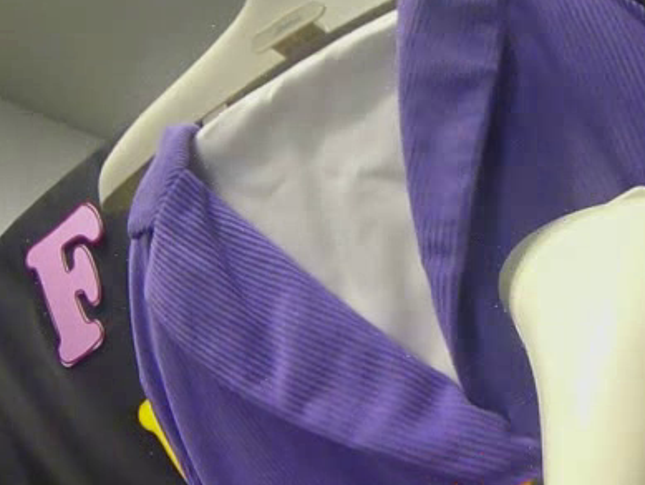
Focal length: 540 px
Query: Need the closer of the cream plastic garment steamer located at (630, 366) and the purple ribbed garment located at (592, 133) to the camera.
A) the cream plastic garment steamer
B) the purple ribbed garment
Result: A
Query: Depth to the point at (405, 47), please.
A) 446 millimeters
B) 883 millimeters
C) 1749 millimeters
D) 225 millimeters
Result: D
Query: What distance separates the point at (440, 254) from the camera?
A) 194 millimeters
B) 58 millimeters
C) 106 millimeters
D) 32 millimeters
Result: A
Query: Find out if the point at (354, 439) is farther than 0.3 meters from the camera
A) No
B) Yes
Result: A
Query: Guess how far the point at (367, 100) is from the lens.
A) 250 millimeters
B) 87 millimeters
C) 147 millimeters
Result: A
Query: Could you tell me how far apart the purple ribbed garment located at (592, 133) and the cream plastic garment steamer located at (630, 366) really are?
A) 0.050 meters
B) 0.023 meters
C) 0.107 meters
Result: C
